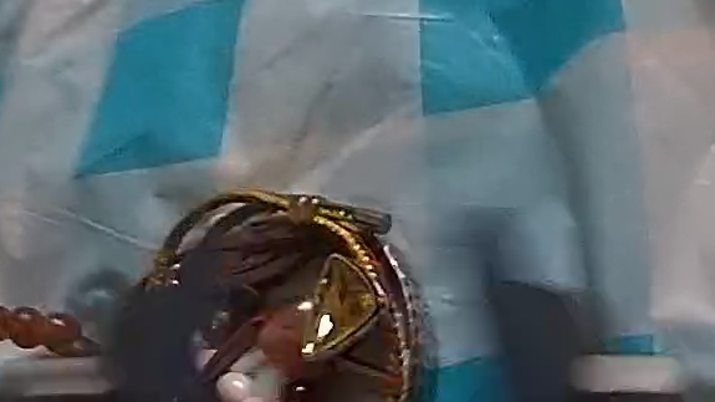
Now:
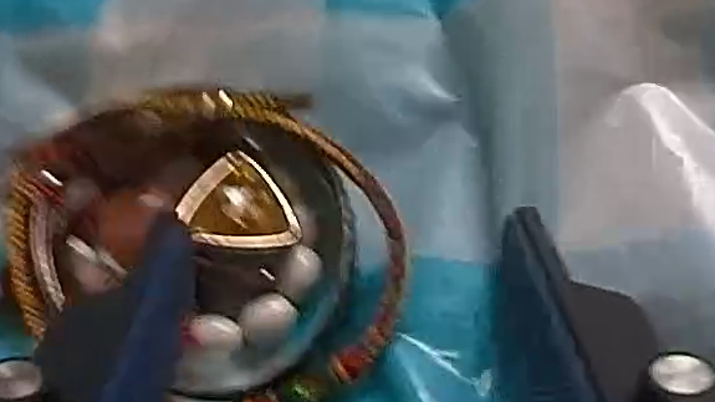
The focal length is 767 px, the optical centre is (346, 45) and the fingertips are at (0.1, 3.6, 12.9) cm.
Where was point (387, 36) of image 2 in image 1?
[487, 125]
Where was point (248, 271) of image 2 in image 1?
[363, 376]
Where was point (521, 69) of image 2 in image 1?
[609, 137]
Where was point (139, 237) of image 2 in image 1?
[260, 347]
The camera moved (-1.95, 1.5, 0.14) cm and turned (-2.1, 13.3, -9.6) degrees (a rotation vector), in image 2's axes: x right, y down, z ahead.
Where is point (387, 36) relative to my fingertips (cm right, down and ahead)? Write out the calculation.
Same point in image 1: (487, 125)
Lens distortion: small
Without the rotation = (487, 125) rotated by (2.1, -13.3, 9.6) degrees = (295, 103)
Parallax in x = 295 − 387 = -92 px
Pixels from centre = 295 − 346 = -51 px
Depth = (focal length × move right − pixels from centre × move ahead) / parallax = (767 × (-1.95) − (-51) × 0.14) / (-92) = (-1495.65 − (-7.14)) / (-92) = -1488.51 / (-92) = 16.2 cm
Right of the camera = (x − centre x) × depth / focal length = (387 − 346) × 16.2 / 767 = 0.9 cm
Down from the camera = (y − centre y) × depth / focal length = (36 − 45) × 16.2 / 767 = -0.2 cm
Offset = (right, down, depth) − fingertips = (0.9, -0.2, 16.2) − (0.1, 3.6, 12.9) = (0.8, -3.8, 3.3) cm
Between the fingers? no
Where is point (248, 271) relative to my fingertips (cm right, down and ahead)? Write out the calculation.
Same point in image 1: (363, 376)
Lens distortion: large, but it has little effect on this depth
Without the rotation = (363, 376) rotated by (2.1, -13.3, 9.6) degrees = (130, 336)
Parallax in x = 130 − 248 = -118 px
Pixels from centre = 130 − 346 = -216 px
Depth = (focal length × move right − pixels from centre × move ahead) / parallax = (767 × (-1.95) − (-216) × 0.14) / (-118) = (-1495.65 − (-30.24)) / (-118) = -1465.41 / (-118) = 12.4 cm
Right of the camera ≈ -1.7 cm
Down from the camera ≈ 3.8 cm
Offset = (right, down, depth) − fingertips = (-1.7, 3.8, 12.4) − (0.1, 3.6, 12.9) = (-1.8, 0.2, -0.5) cm
Between the fingers? yes
